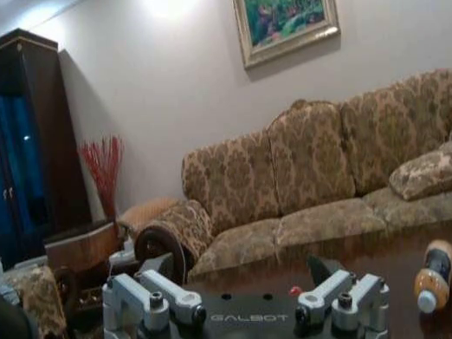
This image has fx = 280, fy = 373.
Question: What's the span of the brown bottle along its longest direction (centimeters)?
Answer: 18 cm

Question: Please work out how wide the brown bottle is. (in centimeters)
Answer: 7 cm

Question: Estimate how far from the lens the brown bottle is. (in centimeters)
Answer: 62 cm

